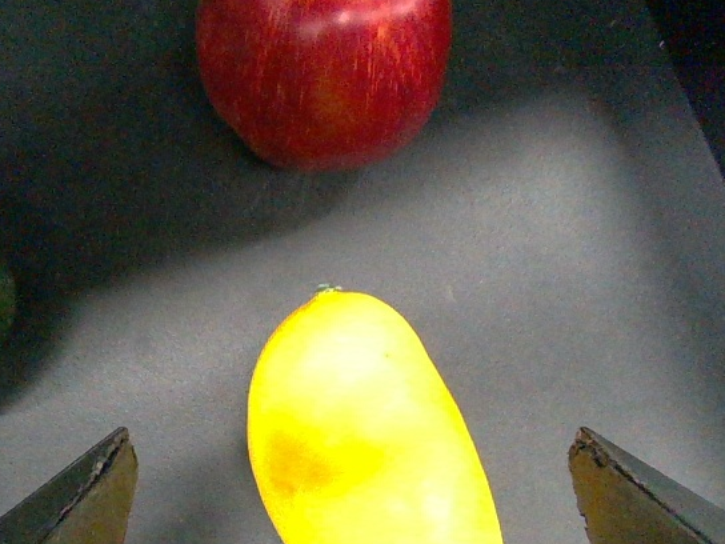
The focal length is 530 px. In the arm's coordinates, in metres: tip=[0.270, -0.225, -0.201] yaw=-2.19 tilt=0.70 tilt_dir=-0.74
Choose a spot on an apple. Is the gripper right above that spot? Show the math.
Apple: at (325, 64)
Where the gripper would land: (319, 435)
Gap right in the image ≈ -0.002 m
Gap up in the image ≈ 0.086 m
Image right, in the arm's axes = (cos(yaw), sin(yaw)) = (cos(-2.19), sin(-2.19)) = (-0.580, -0.814)
Image up, in the arm's axes = (-sin(yaw), cos(yaw)) = (0.814, -0.580)
Move = gap right × image right + gap up × image up = -0.002 × (-0.580, -0.814) + 0.086 × (0.814, -0.580) = (0.071, -0.048) m
Goal = tip + move = (0.270, -0.225) + (0.071, -0.048) = (0.341, -0.273) m
Length of the move = √(0.071² + (-0.048)²) = 0.086 m
Lined up (within 0.02 m)? 0.086 ≥ 0.02, so no
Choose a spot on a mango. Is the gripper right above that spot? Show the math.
Mango: at (372, 438)
Where the gripper would land: (319, 435)
Gap right in the image ≈ 0.012 m
Gap up in the image ≈ 0.000 m
Image right, in the arm's axes = (cos(yaw), sin(yaw)) = (cos(-2.19), sin(-2.19)) = (-0.580, -0.814)
Image up, in the arm's axes = (-sin(yaw), cos(yaw)) = (0.814, -0.580)
Move = gap right × image right + gap up × image up = 0.012 × (-0.580, -0.814) + 0.000 × (0.814, -0.580) = (-0.007, -0.010) m
Goal = tip + move = (0.270, -0.225) + (-0.007, -0.010) = (0.263, -0.235) m
Length of the move = √((-0.007)² + (-0.010)²) = 0.012 m
Lined up (within 0.02 m)? 0.012 < 0.02, so yes
